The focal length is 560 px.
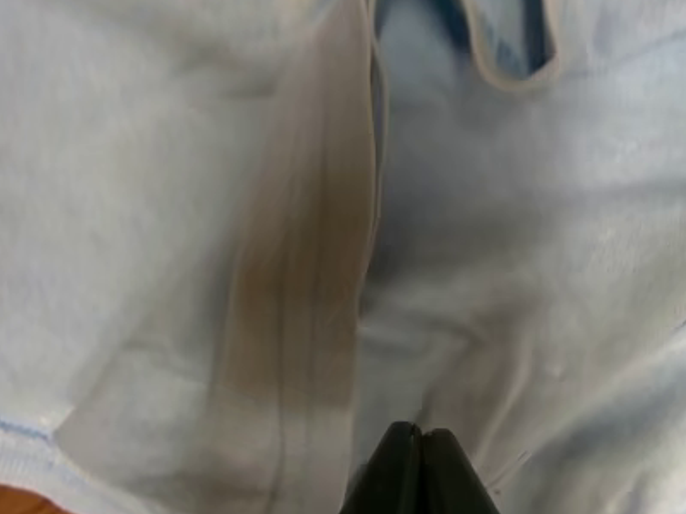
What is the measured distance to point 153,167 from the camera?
0.465 feet

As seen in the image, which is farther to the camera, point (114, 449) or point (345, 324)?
point (114, 449)

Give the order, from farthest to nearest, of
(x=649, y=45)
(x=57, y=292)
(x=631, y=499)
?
(x=57, y=292) > (x=631, y=499) > (x=649, y=45)

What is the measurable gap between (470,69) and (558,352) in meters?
0.068

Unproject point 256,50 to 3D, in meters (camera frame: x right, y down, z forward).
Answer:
(-0.019, -0.047, 0.129)

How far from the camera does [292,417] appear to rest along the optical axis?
0.149m

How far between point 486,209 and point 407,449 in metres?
0.062

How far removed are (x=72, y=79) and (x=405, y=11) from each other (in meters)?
0.081

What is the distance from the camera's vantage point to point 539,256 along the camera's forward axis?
12.3 cm

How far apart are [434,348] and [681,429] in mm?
62

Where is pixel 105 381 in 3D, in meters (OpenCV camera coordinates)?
(-0.062, 0.033, 0.159)

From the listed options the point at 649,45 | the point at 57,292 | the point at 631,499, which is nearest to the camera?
the point at 649,45

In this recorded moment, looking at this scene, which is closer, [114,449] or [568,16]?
[568,16]

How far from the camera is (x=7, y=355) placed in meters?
0.162

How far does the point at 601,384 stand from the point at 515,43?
0.081 metres

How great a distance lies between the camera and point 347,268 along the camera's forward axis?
0.443ft

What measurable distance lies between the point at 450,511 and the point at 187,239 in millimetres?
101

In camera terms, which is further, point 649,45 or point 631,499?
point 631,499

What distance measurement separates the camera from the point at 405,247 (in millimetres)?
131

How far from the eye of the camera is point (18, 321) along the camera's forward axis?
159mm

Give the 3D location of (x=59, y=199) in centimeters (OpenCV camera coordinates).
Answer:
(-6.9, -1.4, 14.9)

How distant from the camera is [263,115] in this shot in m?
0.132

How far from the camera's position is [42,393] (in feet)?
0.535
